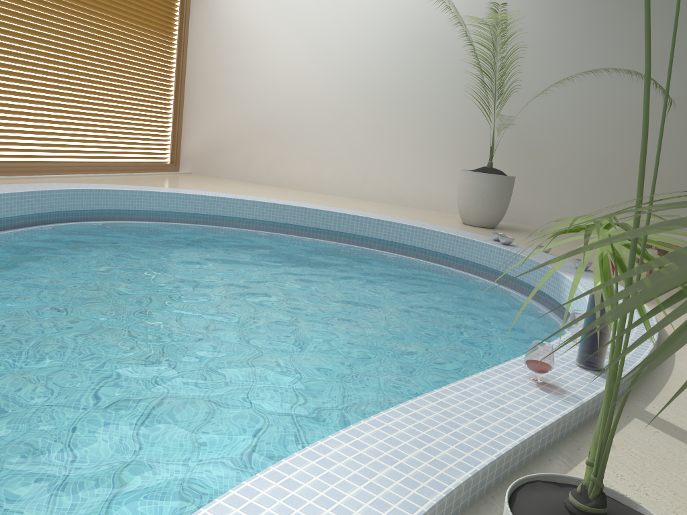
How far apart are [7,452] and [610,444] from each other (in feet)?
5.93

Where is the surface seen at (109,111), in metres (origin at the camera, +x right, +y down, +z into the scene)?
(-3.20, -2.00, 8.15)

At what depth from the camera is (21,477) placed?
1.76 meters

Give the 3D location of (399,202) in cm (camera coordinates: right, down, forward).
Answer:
(80, -79, 848)

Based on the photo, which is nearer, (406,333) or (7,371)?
(7,371)

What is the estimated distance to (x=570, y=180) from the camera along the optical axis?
7.74 m

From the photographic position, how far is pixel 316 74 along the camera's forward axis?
8.58 meters

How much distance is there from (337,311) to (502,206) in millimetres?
3805

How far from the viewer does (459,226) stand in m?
6.91

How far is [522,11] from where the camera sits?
7.62 meters

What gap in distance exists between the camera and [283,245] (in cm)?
587

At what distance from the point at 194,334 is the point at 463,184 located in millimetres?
4703

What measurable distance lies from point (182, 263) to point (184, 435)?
2.65m

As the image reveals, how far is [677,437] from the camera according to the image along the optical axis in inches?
78.0

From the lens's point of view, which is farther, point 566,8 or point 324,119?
point 324,119

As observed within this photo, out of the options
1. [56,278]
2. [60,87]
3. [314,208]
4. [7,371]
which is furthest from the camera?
[60,87]

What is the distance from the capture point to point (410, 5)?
803 centimetres

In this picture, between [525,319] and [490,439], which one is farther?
[525,319]

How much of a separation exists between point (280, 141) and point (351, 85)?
1.35 metres

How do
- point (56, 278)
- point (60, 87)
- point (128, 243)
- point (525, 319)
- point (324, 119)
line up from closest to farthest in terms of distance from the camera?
point (56, 278) → point (525, 319) → point (128, 243) → point (60, 87) → point (324, 119)

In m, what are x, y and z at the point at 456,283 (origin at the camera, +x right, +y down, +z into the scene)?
(0.97, 0.23, 5.09)

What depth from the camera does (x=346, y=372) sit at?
2859mm

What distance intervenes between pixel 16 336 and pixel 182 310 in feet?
3.00
